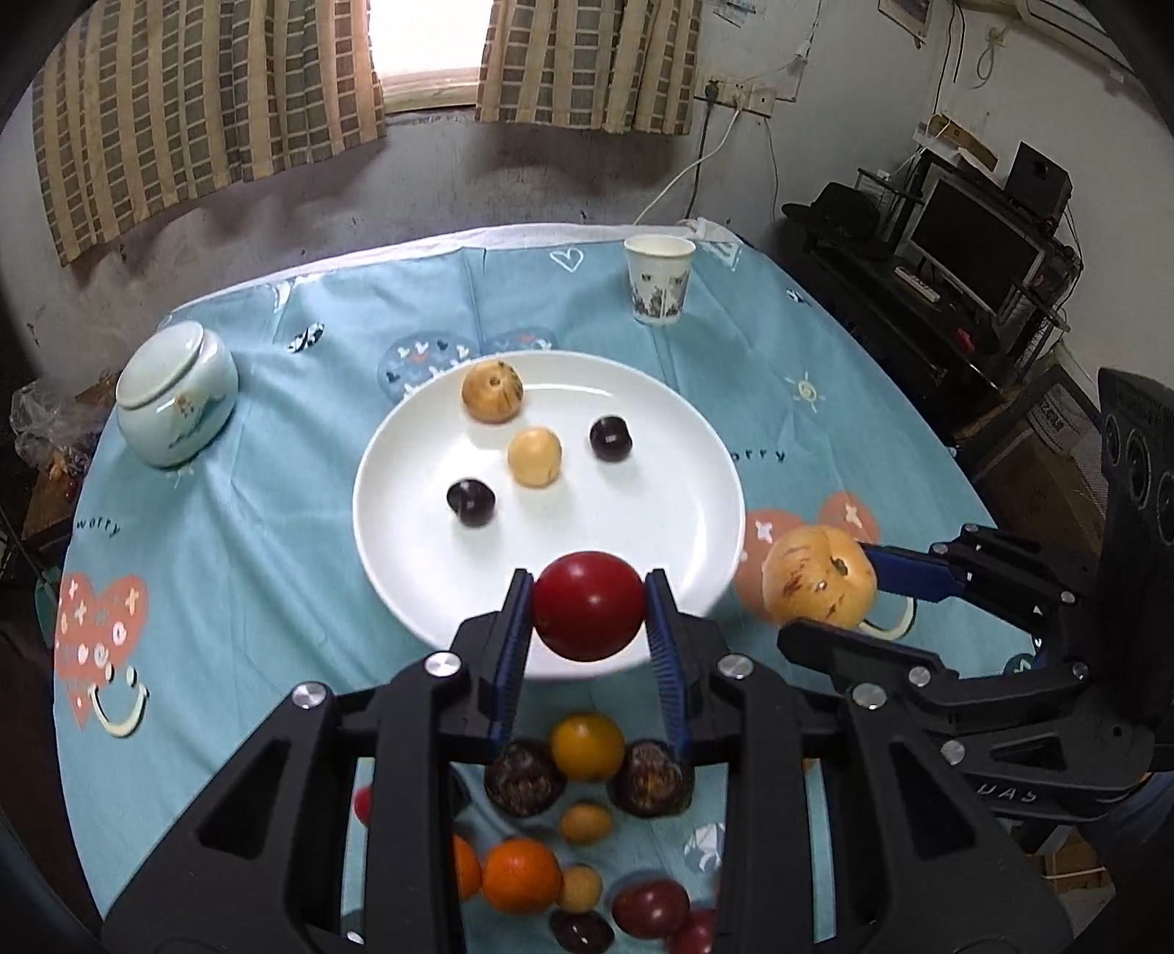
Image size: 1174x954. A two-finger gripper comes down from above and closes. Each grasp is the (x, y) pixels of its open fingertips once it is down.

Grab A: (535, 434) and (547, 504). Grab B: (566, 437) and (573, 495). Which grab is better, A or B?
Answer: A

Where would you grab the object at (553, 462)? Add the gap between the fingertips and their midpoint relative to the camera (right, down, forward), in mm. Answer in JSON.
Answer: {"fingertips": [[501, 451], [567, 488]], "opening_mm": 55, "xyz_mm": [-36, 3, 308]}

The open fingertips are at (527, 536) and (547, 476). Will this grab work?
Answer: No

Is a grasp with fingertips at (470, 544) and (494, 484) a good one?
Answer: Yes

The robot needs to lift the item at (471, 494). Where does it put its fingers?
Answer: [[434, 517], [511, 502]]

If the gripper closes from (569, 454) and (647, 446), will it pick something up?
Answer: Yes

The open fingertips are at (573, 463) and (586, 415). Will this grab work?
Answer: No

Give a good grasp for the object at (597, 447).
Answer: [[574, 438], [645, 454]]

